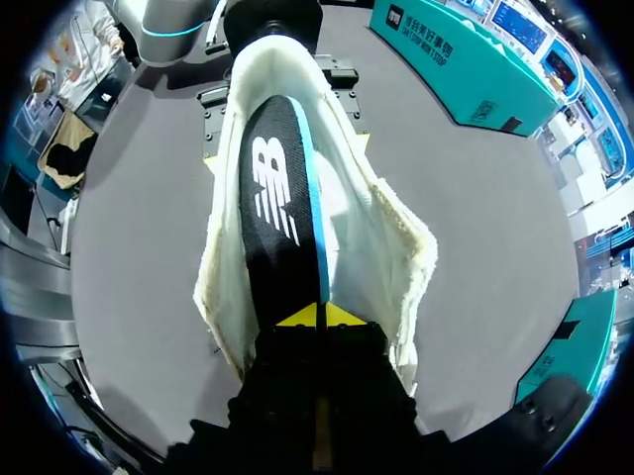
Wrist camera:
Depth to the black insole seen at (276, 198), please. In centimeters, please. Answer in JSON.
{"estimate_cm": 10.5}

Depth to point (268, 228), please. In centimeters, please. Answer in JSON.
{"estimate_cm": 10.9}

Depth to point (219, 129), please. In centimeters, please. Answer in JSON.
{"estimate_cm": 13.1}

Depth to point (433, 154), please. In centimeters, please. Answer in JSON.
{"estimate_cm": 21.0}

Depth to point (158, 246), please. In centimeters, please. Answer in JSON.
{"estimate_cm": 16.1}

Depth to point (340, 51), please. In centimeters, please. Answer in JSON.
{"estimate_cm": 26.8}

